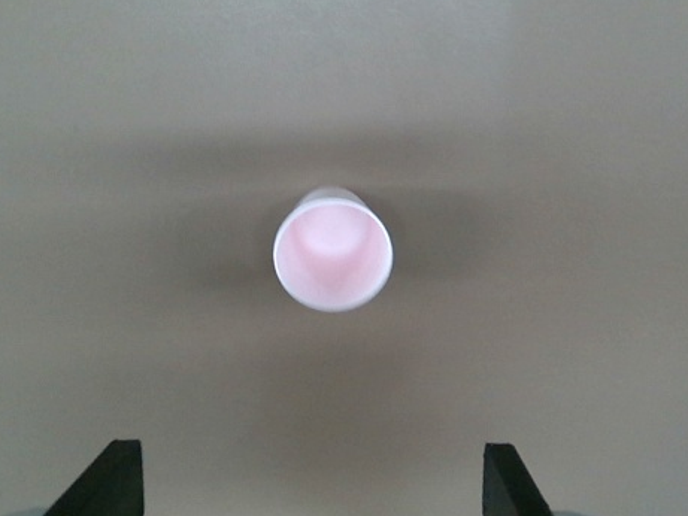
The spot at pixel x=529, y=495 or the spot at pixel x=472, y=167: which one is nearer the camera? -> The spot at pixel x=529, y=495
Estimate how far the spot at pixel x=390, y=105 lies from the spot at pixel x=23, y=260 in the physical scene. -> About 303 millimeters
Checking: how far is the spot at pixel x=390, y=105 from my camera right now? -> About 418 millimeters
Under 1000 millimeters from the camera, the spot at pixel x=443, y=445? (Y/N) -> Y
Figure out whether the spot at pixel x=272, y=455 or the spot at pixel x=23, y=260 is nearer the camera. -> The spot at pixel x=23, y=260
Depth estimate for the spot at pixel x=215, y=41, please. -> About 398 millimeters
